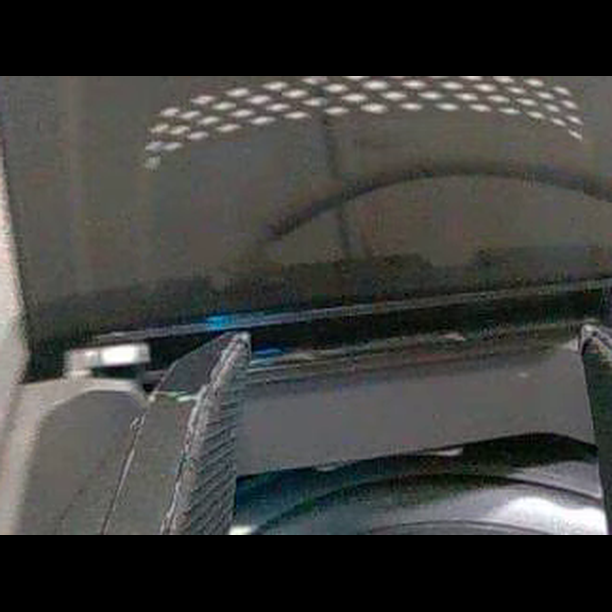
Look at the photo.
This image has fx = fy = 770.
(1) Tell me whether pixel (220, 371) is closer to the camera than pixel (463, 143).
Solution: Yes.
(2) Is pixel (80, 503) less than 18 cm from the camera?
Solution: Yes.
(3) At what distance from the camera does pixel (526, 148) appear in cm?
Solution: 46.5
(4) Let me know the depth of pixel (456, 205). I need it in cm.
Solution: 46.9
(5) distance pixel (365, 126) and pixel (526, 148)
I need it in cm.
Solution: 10.4
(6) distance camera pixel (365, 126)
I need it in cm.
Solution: 43.9
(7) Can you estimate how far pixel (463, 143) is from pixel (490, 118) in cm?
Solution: 2.2
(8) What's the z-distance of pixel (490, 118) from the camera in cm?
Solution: 45.3
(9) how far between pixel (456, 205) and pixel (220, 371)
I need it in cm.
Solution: 39.3
